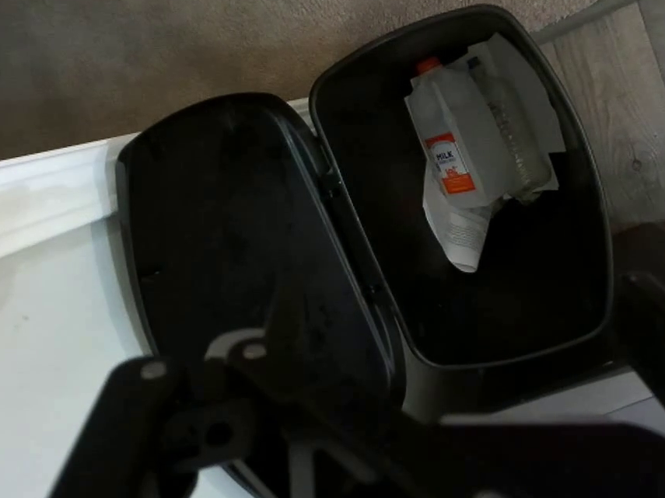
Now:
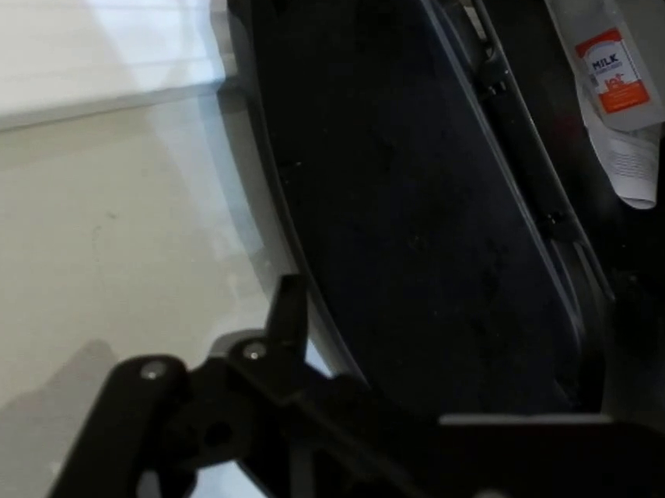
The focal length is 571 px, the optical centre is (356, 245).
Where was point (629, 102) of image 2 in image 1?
[462, 188]
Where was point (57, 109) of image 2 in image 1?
out of view
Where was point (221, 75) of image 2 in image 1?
[107, 212]
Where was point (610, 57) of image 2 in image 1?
[447, 152]
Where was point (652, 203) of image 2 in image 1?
[473, 268]
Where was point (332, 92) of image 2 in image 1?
[195, 208]
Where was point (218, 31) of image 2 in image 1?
[109, 178]
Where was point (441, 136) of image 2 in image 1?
[287, 229]
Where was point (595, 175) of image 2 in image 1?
[428, 245]
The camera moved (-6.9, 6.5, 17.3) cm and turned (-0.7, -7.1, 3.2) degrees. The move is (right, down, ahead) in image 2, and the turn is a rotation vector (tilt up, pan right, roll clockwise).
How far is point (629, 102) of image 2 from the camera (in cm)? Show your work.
In image 1: (462, 188)
Lens distortion: small
With the camera's turn undone = (462, 188) rotated by (0.7, 7.1, -3.2) degrees = (534, 171)
Parallax in x = 534 − 629 = -95 px
Pixels from centre = 534 − 356 = 178 px
Depth = (focal length × move right − pixels from centre × move ahead) ÷ parallax = (571 × (-6.9) − 178 × 17.3) ÷ (-95) = (-3939.9 − 3079.4) ÷ (-95) = -7019.3 ÷ (-95) = 73.9 cm
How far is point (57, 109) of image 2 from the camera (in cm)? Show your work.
In image 1: out of view, so can't triangulate
Depth ≈ 21.3 cm
